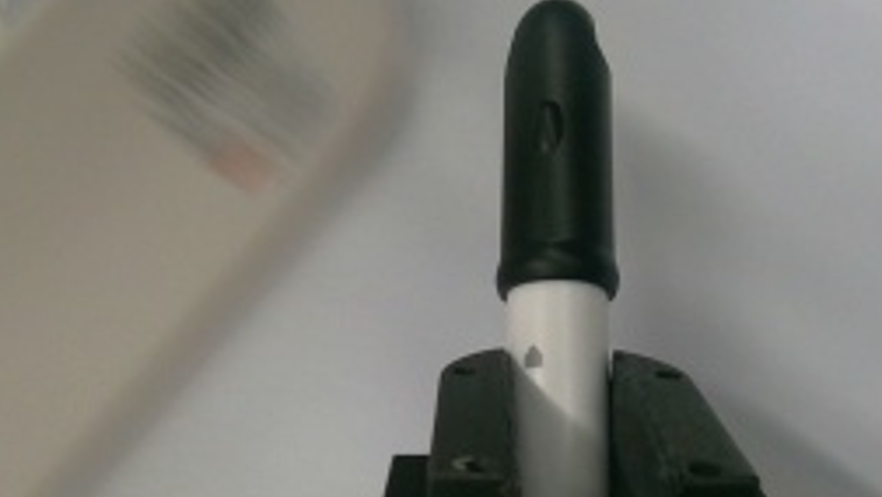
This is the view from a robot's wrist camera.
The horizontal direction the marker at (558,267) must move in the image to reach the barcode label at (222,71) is left.
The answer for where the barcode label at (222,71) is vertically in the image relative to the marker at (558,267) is up.
